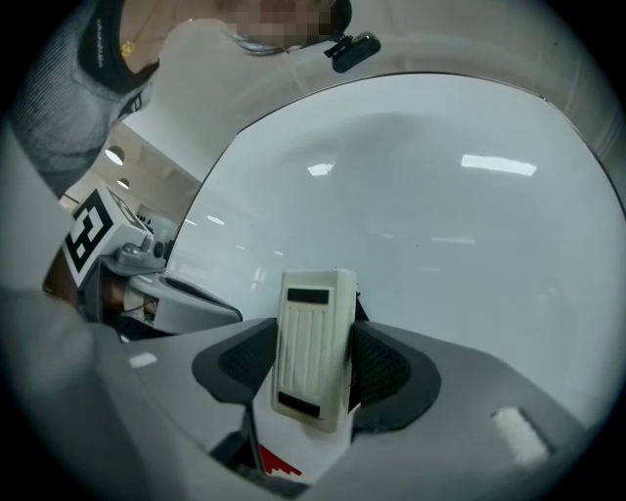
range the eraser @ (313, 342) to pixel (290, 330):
0.018 m
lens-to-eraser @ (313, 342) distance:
0.084 m
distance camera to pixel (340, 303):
0.087 m
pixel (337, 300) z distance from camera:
0.087 m
